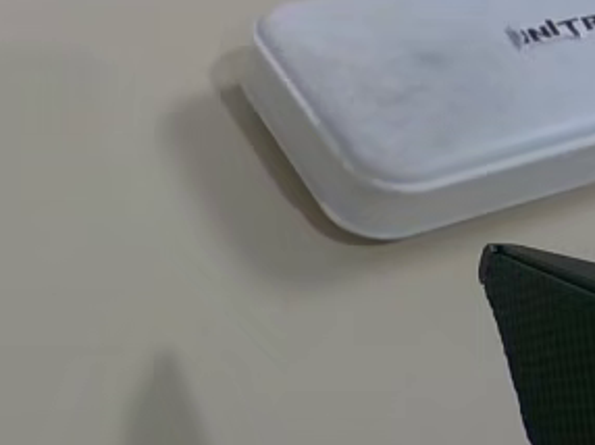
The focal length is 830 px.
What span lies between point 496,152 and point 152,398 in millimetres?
105

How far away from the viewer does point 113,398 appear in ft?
0.613

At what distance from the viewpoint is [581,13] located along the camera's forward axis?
0.850 feet

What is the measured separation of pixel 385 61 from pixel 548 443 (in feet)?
0.507

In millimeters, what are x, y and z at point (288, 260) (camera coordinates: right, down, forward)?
(-3, 10, 221)

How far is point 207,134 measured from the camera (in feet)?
0.807

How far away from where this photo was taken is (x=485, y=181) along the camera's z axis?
21.6 cm

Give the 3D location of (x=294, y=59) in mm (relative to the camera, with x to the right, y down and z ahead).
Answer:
(-1, -45, 230)

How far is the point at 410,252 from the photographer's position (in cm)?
22.8

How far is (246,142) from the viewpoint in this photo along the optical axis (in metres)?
0.247

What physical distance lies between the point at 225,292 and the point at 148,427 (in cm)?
4.2

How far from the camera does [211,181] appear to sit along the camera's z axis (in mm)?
235

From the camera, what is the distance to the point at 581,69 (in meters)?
0.241

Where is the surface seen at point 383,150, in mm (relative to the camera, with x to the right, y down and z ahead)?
(21, -18, 210)

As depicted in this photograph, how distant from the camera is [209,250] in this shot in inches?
8.60
